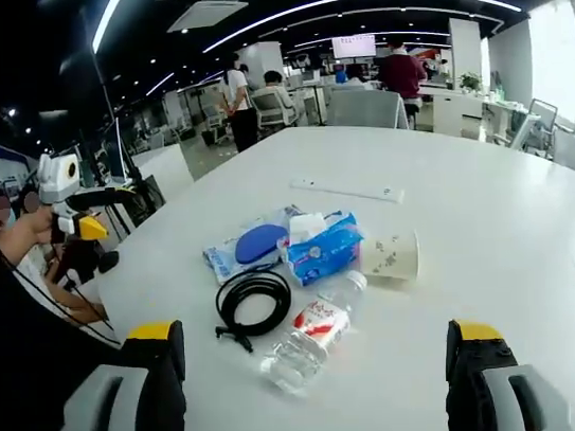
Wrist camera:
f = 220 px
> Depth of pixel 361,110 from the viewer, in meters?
Around 1.07 m
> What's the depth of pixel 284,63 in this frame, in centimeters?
Around 471 cm
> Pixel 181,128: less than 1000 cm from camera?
Yes
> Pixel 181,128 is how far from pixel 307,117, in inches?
Around 147 in
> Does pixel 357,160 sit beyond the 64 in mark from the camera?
No
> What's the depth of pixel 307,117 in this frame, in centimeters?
Around 378 cm
